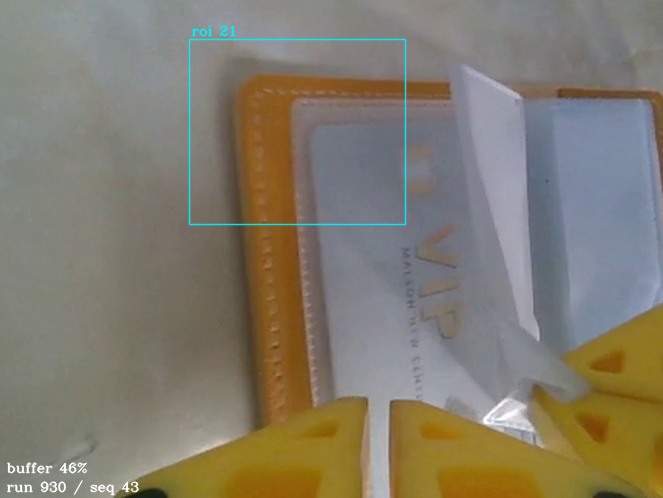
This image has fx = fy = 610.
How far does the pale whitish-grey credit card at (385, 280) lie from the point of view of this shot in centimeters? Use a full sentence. In camera coordinates, the pale whitish-grey credit card at (385, 280) has a depth of 13.2 centimeters.
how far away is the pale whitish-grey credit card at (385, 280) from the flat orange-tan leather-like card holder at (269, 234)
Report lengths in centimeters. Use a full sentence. Measured point to point, the flat orange-tan leather-like card holder at (269, 234) and the pale whitish-grey credit card at (385, 280) are 3.0 centimeters apart.
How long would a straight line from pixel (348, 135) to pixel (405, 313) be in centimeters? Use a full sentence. The actual distance between pixel (348, 135) and pixel (405, 313) is close to 4.1 centimeters.
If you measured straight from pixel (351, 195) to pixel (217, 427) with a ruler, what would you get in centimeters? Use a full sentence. Taking depth into account, pixel (351, 195) and pixel (217, 427) are 5.2 centimeters apart.
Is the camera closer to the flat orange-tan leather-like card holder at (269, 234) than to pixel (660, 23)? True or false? true
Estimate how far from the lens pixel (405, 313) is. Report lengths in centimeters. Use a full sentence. From where the picture was taken, pixel (405, 313) is about 13.5 centimeters away.
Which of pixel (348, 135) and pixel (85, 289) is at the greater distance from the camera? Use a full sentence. Of pixel (348, 135) and pixel (85, 289), the one sitting further away is pixel (348, 135).
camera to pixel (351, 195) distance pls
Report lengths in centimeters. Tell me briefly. Pixel (351, 195) has a depth from the camera of 12.7 centimeters.
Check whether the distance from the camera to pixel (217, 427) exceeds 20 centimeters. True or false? false
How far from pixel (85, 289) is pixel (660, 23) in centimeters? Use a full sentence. The actual distance between pixel (660, 23) and pixel (85, 289) is close to 20.6 centimeters.
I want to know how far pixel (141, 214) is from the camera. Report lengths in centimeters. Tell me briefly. Along the camera's viewing axis, pixel (141, 214) is 10.7 centimeters out.
